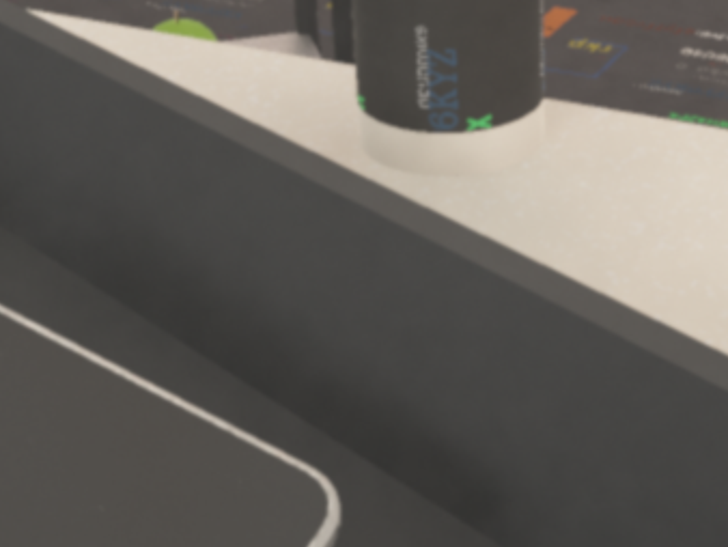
- I'd like the distance from the camera to the spot at (477, 143). Answer in cm. Leave out the unit.
= 64.1
- how far the spot at (511, 104) from the spot at (696, 408)
Answer in cm. Leave out the unit.
= 25.6
- Calculate the distance from the spot at (449, 184) to the spot at (388, 162). Answer in cm. Leave out the unit.
= 2.3
- Which is closest to the camera between the spot at (696, 408) and the spot at (388, 162)?
= spot at (696, 408)
